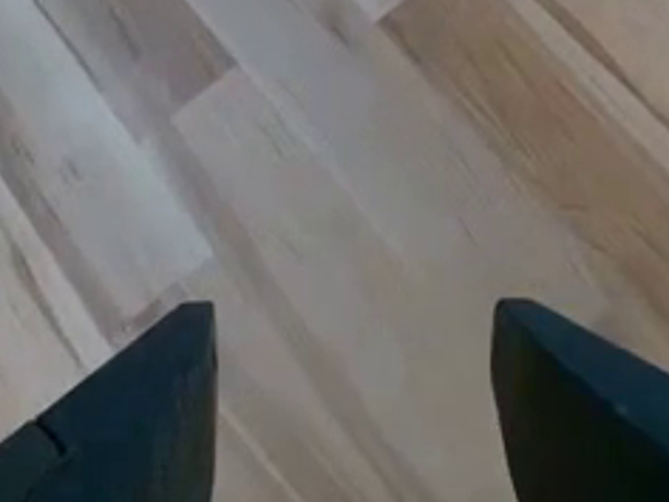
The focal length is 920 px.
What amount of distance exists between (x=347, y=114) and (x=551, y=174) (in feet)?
0.22

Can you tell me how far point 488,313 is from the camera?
27.6cm

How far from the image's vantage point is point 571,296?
275 millimetres

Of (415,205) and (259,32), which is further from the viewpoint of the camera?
(259,32)

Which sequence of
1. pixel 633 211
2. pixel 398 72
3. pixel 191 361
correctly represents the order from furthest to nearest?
pixel 398 72, pixel 633 211, pixel 191 361

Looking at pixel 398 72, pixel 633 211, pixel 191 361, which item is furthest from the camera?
pixel 398 72

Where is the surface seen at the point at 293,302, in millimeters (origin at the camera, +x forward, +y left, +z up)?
(285, 13, -15)

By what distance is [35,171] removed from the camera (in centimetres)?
30.9

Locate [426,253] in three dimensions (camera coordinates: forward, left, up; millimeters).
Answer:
(284, -27, 0)

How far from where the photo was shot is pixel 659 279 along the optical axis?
0.894ft

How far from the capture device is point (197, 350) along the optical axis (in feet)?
0.30

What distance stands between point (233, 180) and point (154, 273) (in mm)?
40

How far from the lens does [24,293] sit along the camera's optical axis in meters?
0.30

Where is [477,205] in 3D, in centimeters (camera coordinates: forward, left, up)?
(28.5, -4.3, 1.4)

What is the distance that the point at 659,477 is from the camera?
0.07 meters

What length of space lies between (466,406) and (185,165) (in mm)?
118

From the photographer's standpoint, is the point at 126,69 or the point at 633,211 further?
the point at 126,69

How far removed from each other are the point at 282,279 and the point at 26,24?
0.453 feet

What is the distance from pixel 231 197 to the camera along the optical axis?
0.975 ft

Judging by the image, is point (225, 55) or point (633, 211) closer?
point (633, 211)

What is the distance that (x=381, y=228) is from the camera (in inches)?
11.31

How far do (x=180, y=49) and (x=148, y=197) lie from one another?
54 millimetres

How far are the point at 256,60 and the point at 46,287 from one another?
0.10 meters
